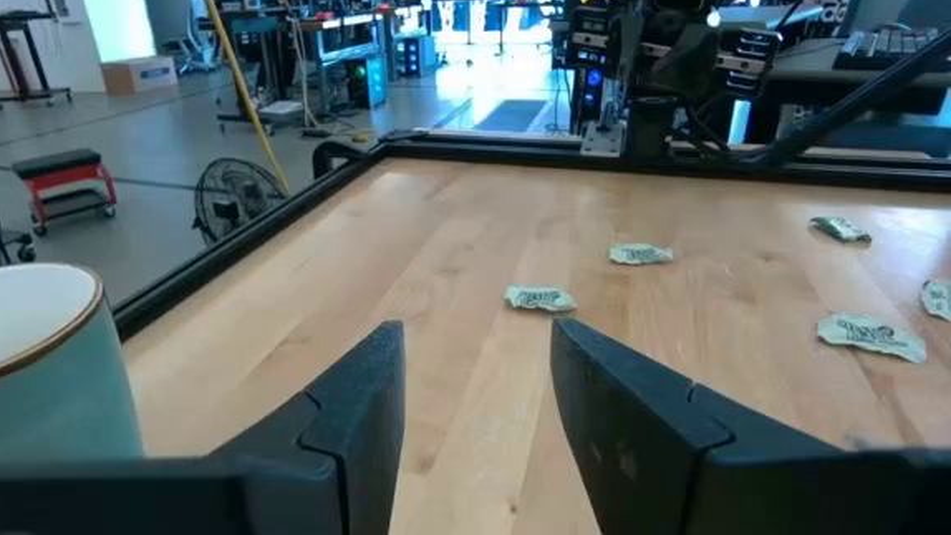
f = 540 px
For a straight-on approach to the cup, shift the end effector 15.1 centimetres left and 5.1 centimetres down.
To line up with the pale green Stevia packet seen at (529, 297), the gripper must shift right.
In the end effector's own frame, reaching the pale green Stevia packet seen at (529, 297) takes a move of 6.9 centimetres right, 12.6 centimetres down and 28.0 centimetres forward.
